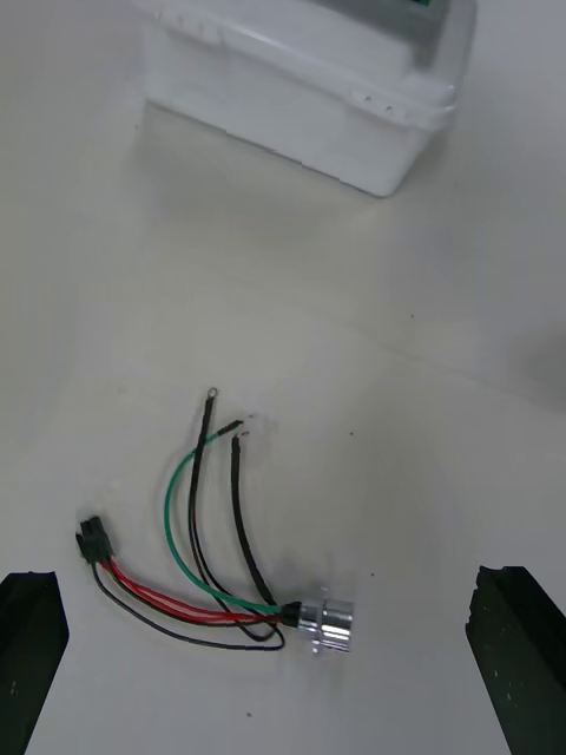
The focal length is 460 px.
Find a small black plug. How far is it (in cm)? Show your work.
Location: (93, 540)
Edges: (85, 521), (101, 561)
Size in the image = √((101 - 85)² + (561 - 521)²) = 43 px
Actual size ≈ 2.5 cm
Depth = focal length × actual size / size in the image = 460 × 2.5 / 43 = 26.7 cm
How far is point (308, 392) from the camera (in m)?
0.335
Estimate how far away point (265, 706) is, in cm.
25.8
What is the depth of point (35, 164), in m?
0.360
